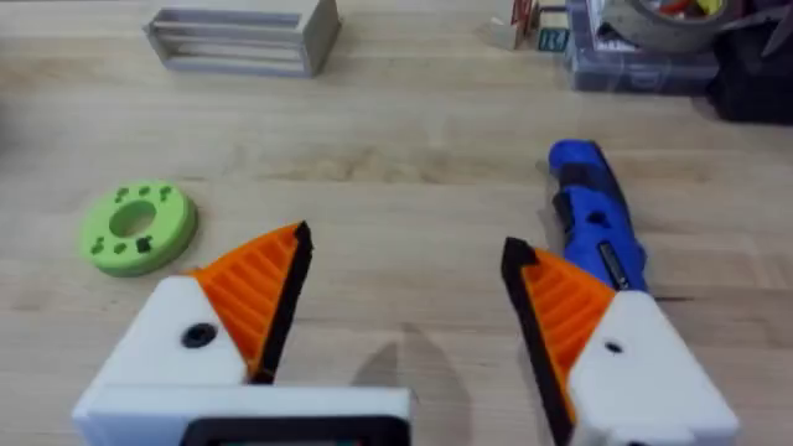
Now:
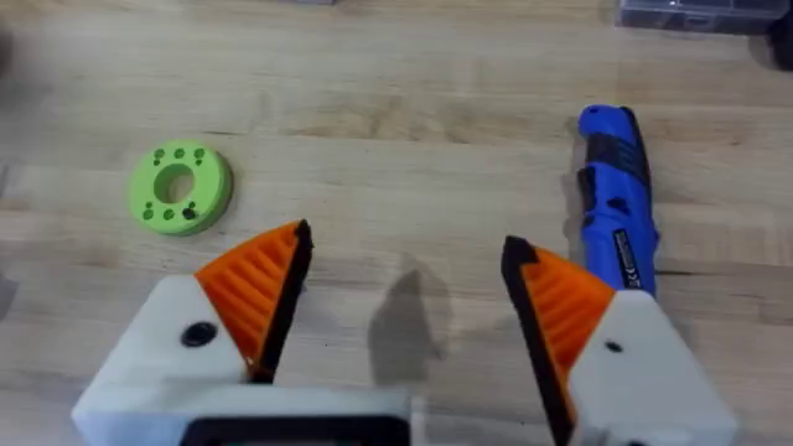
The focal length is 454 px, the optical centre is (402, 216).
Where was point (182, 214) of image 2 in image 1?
[136, 248]
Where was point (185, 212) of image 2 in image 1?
[139, 244]
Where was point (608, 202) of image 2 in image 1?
[588, 219]
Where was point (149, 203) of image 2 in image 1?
[100, 238]
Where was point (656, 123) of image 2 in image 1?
[621, 164]
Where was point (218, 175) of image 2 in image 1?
[182, 210]
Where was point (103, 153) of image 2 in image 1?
[63, 198]
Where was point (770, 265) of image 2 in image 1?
[764, 289]
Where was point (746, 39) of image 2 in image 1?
[689, 100]
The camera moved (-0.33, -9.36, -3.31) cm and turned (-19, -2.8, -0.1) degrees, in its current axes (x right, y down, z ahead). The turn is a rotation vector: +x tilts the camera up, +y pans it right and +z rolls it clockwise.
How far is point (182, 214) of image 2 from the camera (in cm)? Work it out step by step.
Match in image 1: (136, 248)
Lens distortion: small
Without the rotation = (136, 248) rotated by (19, 2.8, 0.1) degrees = (157, 95)
Shift in y = 95 - 214 = -119 px
Pixels from centre = 95 - 216 = -121 px
Depth = (focal length * move down - pixels from centre * move ahead) / shift = (454 * (-9.36) - (-121) * (-3.31)) / (-119) = (-4249.44 - 400.51) / (-119) = -4649.95 / (-119) = 39.1 cm
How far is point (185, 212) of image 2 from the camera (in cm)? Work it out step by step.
Match in image 1: (139, 244)
Lens distortion: small
Without the rotation = (139, 244) rotated by (19, 2.8, 0.1) degrees = (159, 91)
Shift in y = 91 - 212 = -121 px
Pixels from centre = 91 - 216 = -125 px
Depth = (focal length * move down - pixels from centre * move ahead) / shift = (454 * (-9.36) - (-125) * (-3.31)) / (-121) = (-4249.44 - 413.75) / (-121) = -4663.19 / (-121) = 38.5 cm
